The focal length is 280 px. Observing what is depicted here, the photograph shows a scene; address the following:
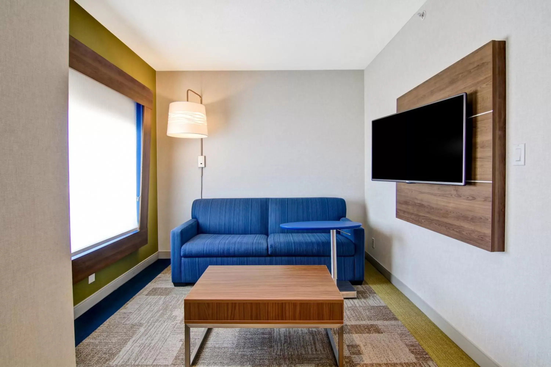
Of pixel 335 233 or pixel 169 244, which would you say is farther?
pixel 169 244

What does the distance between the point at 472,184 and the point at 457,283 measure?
71cm

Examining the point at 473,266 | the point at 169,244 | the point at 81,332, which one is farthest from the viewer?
the point at 169,244

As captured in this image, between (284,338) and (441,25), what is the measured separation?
8.35 ft

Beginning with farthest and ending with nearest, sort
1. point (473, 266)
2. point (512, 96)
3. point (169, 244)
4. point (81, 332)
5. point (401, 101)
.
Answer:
point (169, 244) > point (401, 101) > point (81, 332) > point (473, 266) > point (512, 96)

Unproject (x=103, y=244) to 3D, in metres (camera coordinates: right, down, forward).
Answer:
(-1.58, 0.56, 2.55)

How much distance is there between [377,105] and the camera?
3.23m

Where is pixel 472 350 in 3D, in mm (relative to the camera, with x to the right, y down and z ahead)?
(1225, 1043, 1731)

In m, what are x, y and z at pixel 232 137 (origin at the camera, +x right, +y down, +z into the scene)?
(-0.58, -0.62, 3.73)

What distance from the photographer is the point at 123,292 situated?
9.07ft

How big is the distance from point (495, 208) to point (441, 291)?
88 cm

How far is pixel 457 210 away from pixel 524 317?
0.65 meters

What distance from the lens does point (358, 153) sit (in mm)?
3732

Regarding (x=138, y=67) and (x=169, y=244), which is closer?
(x=138, y=67)

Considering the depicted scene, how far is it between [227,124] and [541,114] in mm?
3120

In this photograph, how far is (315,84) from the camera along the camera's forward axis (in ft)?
12.2

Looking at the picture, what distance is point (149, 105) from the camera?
10.9 ft

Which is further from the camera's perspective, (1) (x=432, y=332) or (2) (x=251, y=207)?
(2) (x=251, y=207)

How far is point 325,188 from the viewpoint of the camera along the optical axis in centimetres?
374

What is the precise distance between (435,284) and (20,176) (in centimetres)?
262

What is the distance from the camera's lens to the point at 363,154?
3727mm

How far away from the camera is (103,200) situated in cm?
254

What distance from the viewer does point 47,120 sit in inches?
48.6
